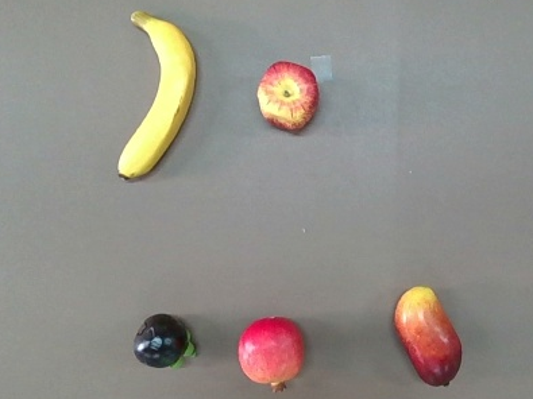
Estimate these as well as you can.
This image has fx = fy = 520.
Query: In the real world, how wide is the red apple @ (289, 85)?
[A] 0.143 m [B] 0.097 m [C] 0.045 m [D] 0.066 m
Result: [D] 0.066 m
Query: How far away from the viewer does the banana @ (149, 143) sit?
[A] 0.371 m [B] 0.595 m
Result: [B] 0.595 m
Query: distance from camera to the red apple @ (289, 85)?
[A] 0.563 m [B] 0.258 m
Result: [A] 0.563 m
